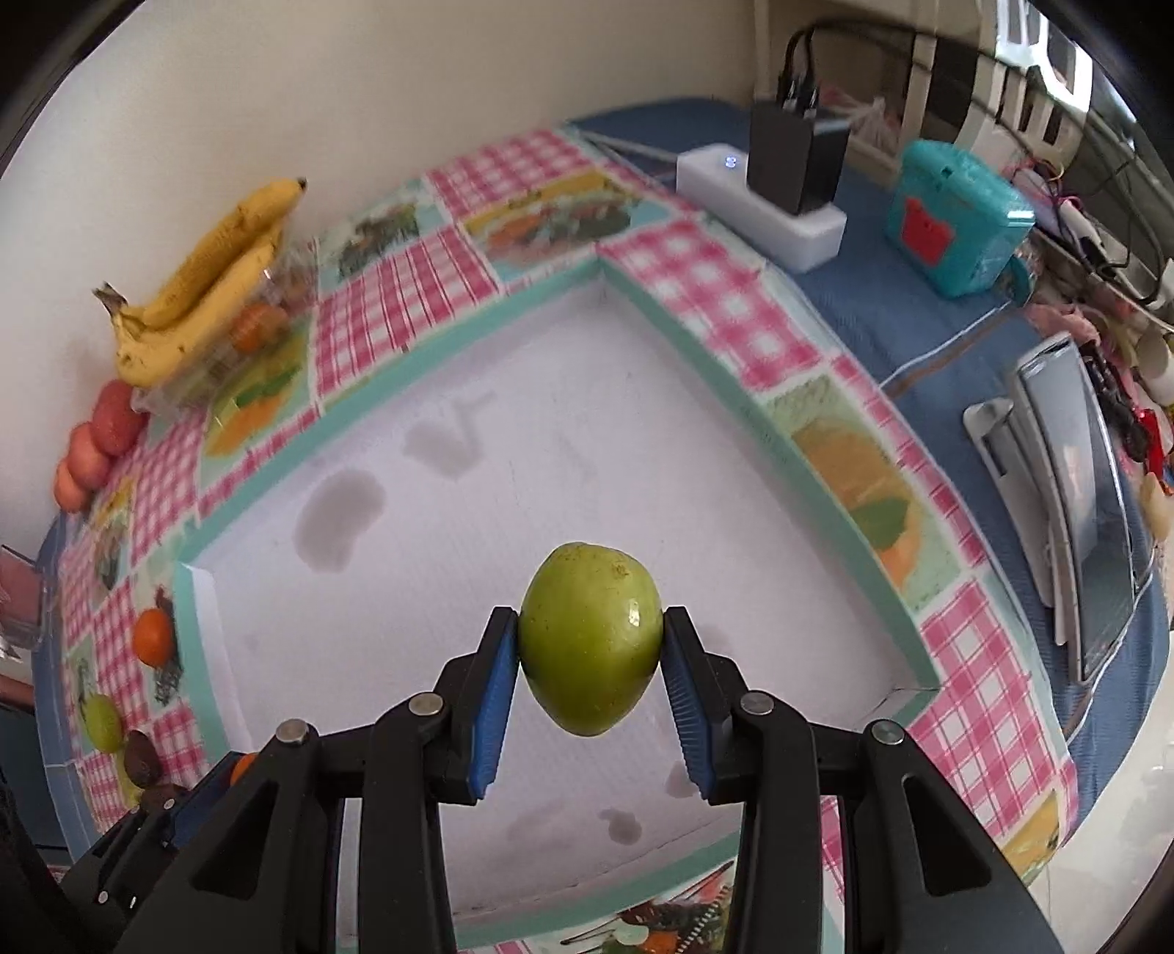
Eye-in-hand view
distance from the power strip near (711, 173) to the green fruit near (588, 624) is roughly 28cm
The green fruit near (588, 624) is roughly 3cm across.
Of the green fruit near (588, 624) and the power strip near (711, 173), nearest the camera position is the green fruit.
